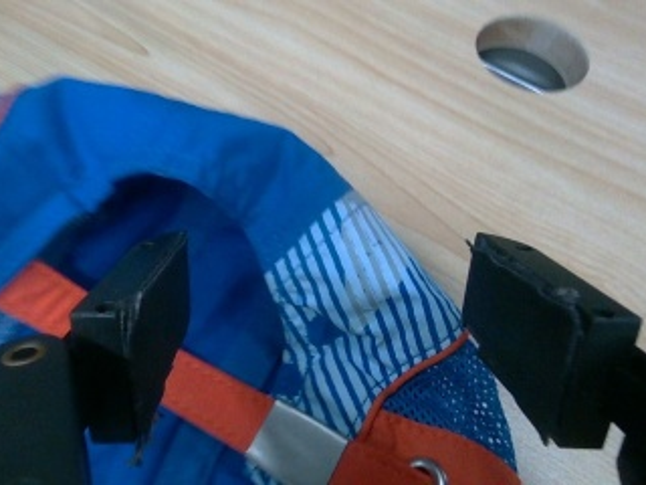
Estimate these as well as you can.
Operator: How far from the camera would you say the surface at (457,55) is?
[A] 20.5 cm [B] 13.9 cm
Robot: A
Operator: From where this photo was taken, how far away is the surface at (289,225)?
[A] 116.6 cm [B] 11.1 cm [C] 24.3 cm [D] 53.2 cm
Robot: B
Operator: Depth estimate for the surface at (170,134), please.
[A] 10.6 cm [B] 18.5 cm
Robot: A
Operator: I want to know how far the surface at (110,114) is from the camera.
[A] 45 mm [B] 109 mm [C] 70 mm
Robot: B
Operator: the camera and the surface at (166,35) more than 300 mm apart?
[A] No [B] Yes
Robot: A
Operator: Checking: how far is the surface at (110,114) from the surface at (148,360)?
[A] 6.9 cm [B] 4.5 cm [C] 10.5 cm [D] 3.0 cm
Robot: A
